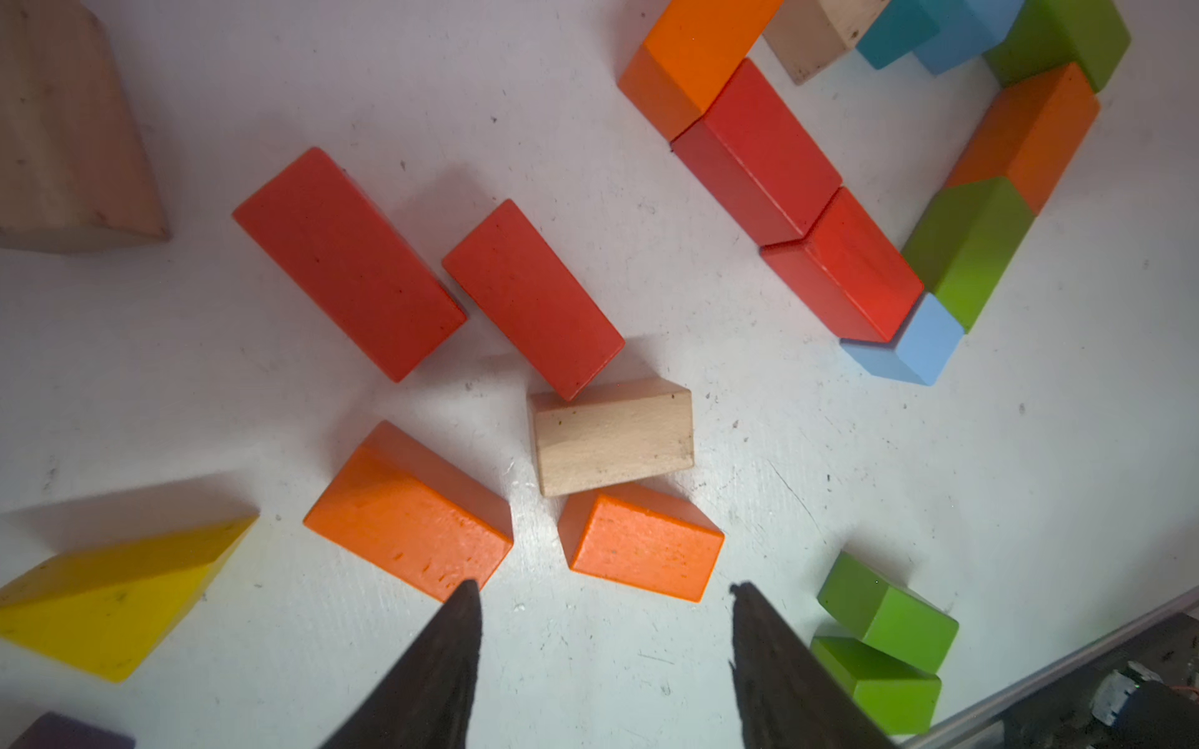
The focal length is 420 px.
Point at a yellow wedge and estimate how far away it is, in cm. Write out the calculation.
Location: (109, 597)
Edges: (122, 542), (146, 657)
Span in pixels = √((146 - 122)² + (657 - 542)²) = 117 px
Physical span ≈ 3.6 cm
Distance from the camera = focal length × physical span / span in pixels = 420 × 3.6 / 117 = 12.9 cm
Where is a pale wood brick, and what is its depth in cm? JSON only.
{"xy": [612, 437], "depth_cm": 14.8}
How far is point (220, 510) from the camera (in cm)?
14.3
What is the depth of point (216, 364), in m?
0.137
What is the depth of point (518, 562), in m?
0.177
